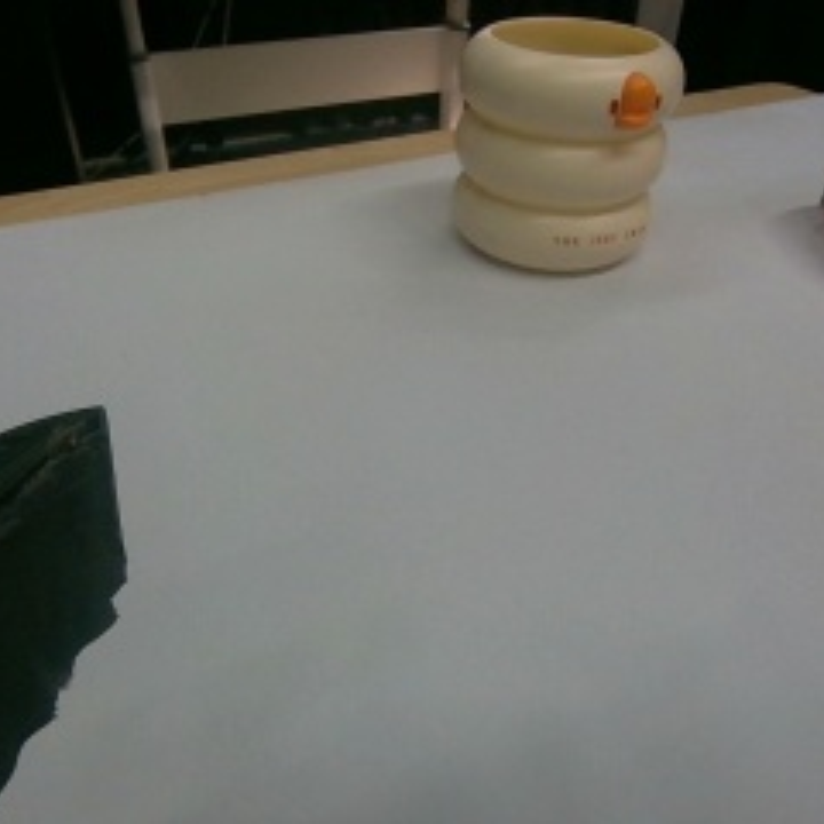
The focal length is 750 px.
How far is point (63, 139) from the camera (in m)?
1.50
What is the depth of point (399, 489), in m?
0.25
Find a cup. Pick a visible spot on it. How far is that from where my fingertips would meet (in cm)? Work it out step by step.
Where the fingertips would meet: at (478, 462), depth ≈ 11.4 cm
Cup: at (568, 77), depth ≈ 31.1 cm
Ahead = object depth − fingertip depth = 31.1 − 11.4 = 19.7 cm
Right of the fingertips ≈ 5.4 cm
Down from the fingertips ≈ -14.8 cm
Total distance = √(ahead² + right² + down²) = √(19.7² + 5.4² + (-14.8)²) = 25.2 cm
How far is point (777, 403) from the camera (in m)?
0.29
